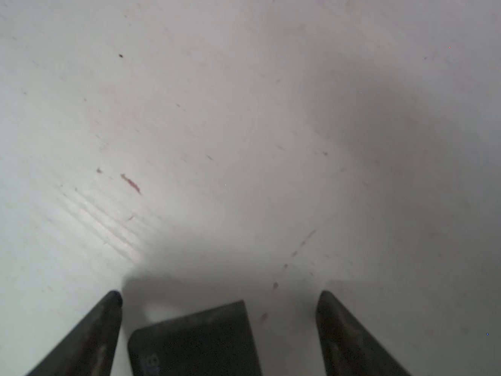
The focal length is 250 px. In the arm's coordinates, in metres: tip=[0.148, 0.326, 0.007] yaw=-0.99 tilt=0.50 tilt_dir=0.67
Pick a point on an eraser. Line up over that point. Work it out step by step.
Eraser: pixel (196, 345)
Going straight down, the gripper lands at: (214, 307)
Error right in the picture ≈ -0.005 m
Error up in the picture ≈ -0.010 m
Picture right, in the arm's axes = (cos(yaw), sin(yaw)) = (cos(-0.99), sin(-0.99)) = (0.549, -0.836)
Picture up, in the arm's axes = (-sin(yaw), cos(yaw)) = (0.836, 0.549)
Move = error right × picture right + error up × picture up = -0.005 × (0.549, -0.836) + (-0.010) × (0.836, 0.549) = (-0.011, -0.001) m
Goal = tip + move = (0.148, 0.326) + (-0.011, -0.001) = (0.137, 0.325) m
Distance to move = √((-0.011)² + (-0.001)²) = 0.011 m
Lined up already (within 0.02 m)? 0.011 < 0.02, so yes
